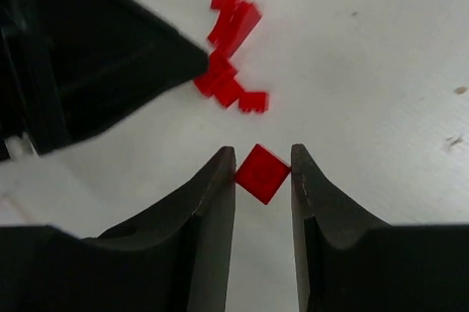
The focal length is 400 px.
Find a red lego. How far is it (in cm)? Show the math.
Location: (263, 173)
Endpoints: (244, 161), (279, 187)
Apparent span = √((279 - 244)² + (187 - 161)²) = 44 px
True span ≈ 1.5 cm
Distance from the camera = focal length × true span / apparent span = 400 × 1.5 / 44 = 13.6 cm
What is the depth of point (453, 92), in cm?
20.6
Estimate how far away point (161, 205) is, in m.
0.091
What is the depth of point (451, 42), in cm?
21.1
